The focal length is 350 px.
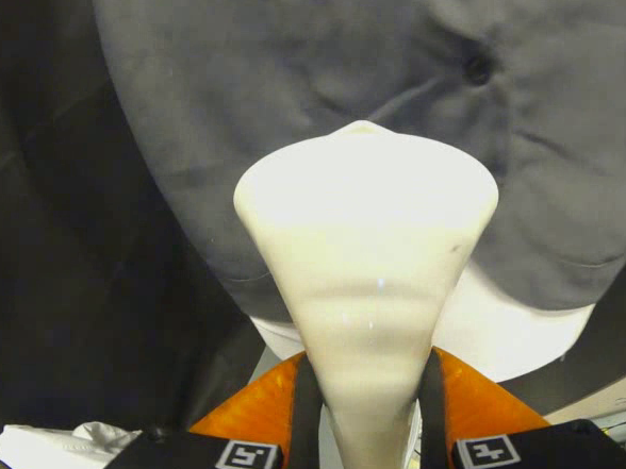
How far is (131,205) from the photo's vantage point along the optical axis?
2.432 ft

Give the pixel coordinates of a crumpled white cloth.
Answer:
(56,453)

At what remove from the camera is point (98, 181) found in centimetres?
66.3

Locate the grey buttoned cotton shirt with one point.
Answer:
[318,33]

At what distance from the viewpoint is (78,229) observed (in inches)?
24.38

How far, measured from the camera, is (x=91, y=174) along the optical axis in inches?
25.44

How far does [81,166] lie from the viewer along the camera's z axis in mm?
620

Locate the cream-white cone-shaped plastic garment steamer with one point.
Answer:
[366,265]
